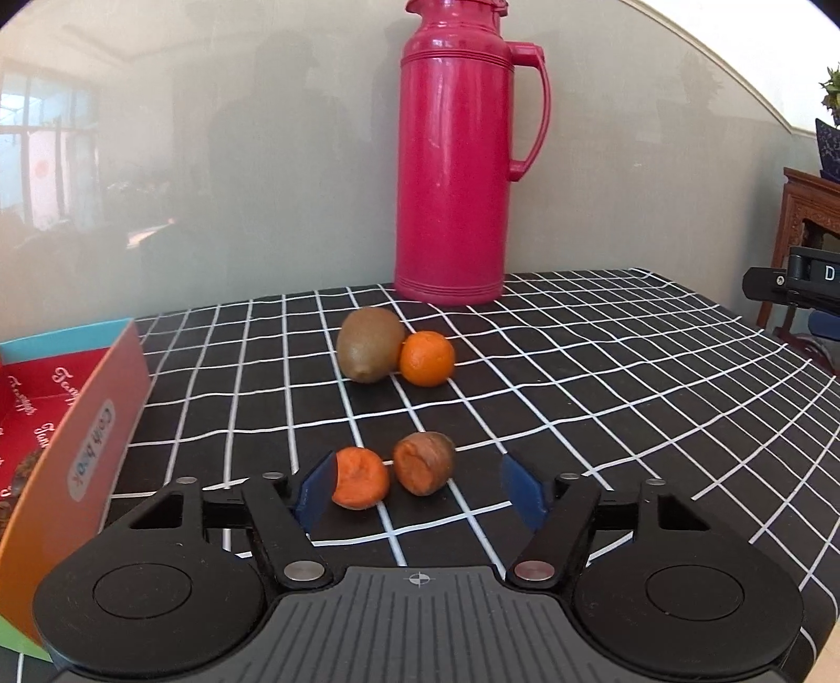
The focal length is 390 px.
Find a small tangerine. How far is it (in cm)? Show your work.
Position in the image: (427, 359)
Edges: (420, 387), (434, 331)
Size in the image = sqrt((434 - 420)^2 + (387 - 331)^2) = 58 px
Actual size ≈ 3.9 cm
Distance = focal length * actual size / size in the image = 390 * 3.9 / 58 = 26.2 cm
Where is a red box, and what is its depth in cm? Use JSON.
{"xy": [90, 436], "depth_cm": 15.0}
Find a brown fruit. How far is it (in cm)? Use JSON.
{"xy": [424, 463], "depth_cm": 17.6}
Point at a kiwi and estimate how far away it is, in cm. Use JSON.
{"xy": [369, 344], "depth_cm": 26.1}
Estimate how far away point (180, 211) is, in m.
0.383
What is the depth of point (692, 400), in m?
0.264
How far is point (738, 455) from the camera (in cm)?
20.2
